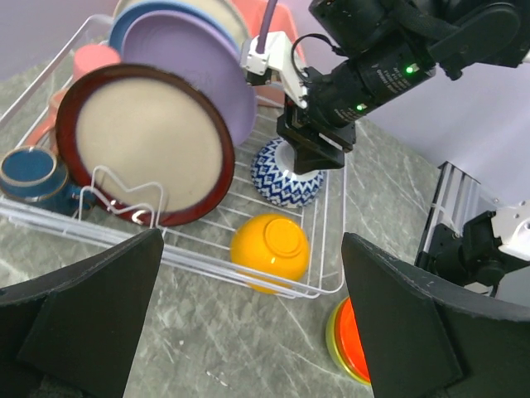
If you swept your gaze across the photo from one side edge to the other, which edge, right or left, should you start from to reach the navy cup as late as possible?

right

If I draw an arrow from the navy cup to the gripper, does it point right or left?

right

